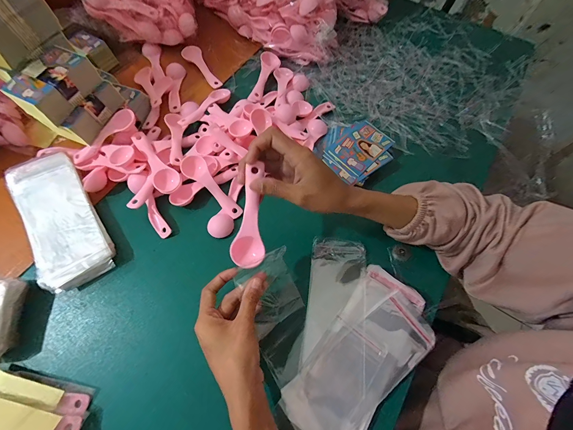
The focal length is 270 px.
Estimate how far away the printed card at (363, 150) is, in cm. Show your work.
Opposite edges: (333, 127), (382, 166)
True size parallel to the image plane ≈ 9.7 cm
Apparent size = √((382 − 333)² + (166 − 127)²) = 63 px
Depth = focal length × true size / apparent size = 270 × 9.7 / 63 = 41.6 cm
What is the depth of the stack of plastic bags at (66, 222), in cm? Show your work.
Opposite edges: (40, 156), (81, 286)
True size parallel to the image plane ≈ 18.4 cm
Apparent size = √((81 − 40)² + (286 − 156)²) = 136 px
Depth = focal length × true size / apparent size = 270 × 18.4 / 136 = 36.5 cm
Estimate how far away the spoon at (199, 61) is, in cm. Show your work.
Opposite edges: (185, 46), (222, 85)
True size parallel to the image plane ≈ 10.1 cm
Apparent size = √((222 − 185)² + (85 − 46)²) = 54 px
Depth = focal length × true size / apparent size = 270 × 10.1 / 54 = 50.5 cm
